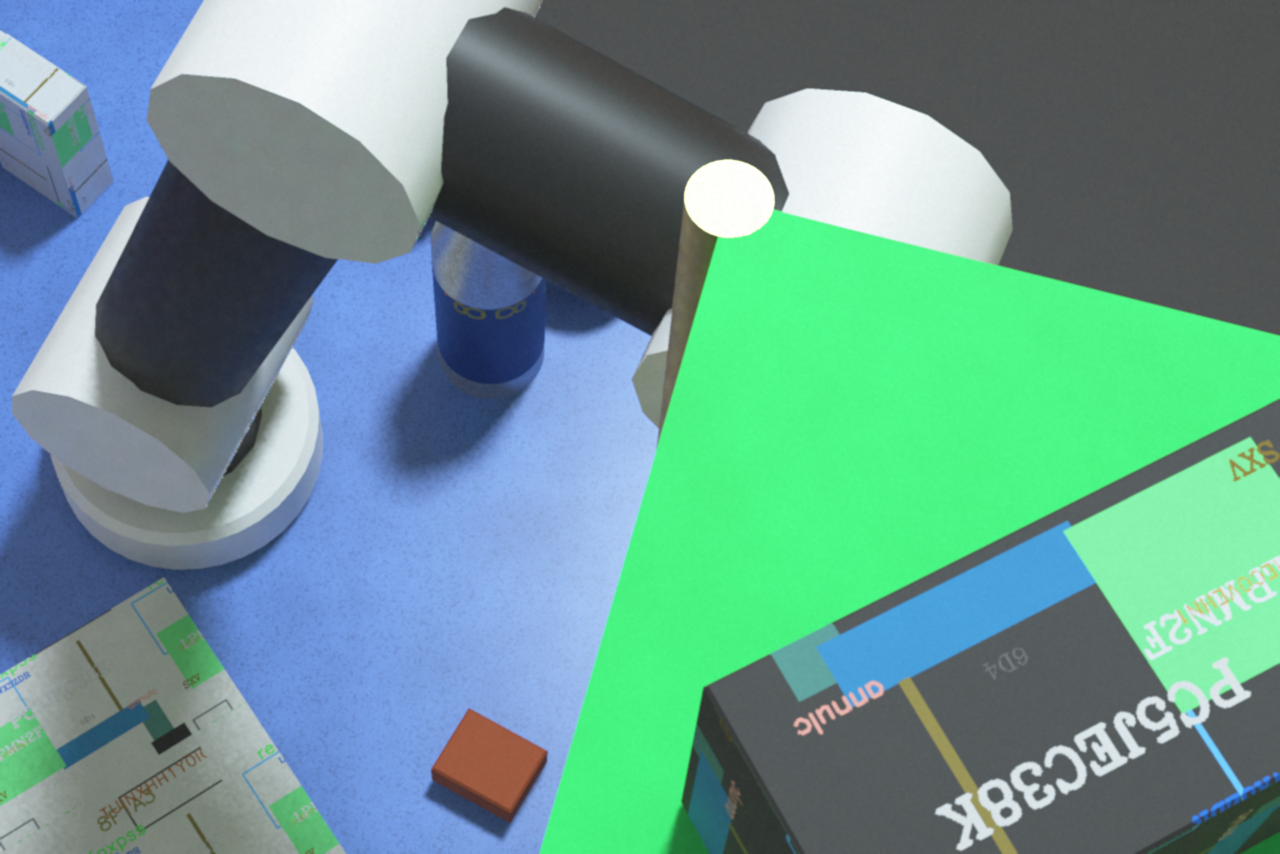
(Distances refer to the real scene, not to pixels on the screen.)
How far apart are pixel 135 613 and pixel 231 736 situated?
0.229ft

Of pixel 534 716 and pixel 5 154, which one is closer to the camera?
pixel 534 716

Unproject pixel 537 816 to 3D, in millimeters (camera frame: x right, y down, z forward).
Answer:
(-43, 164, 1046)

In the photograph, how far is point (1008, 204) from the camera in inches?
30.18

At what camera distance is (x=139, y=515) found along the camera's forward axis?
106.0 centimetres

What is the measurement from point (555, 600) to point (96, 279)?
0.243m

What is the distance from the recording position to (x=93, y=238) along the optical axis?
1.156 meters

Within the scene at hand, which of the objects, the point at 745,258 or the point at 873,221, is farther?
the point at 873,221

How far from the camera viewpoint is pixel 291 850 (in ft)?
3.325

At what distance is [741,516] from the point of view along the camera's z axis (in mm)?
537

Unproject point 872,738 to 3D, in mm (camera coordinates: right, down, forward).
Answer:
(41, 55, 441)

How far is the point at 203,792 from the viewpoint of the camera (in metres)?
1.022

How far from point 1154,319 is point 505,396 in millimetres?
594

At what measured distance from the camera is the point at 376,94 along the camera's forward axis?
70.3cm

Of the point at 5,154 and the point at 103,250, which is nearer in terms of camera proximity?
the point at 103,250

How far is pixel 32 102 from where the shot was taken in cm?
109.1

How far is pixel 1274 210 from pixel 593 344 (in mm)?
1186
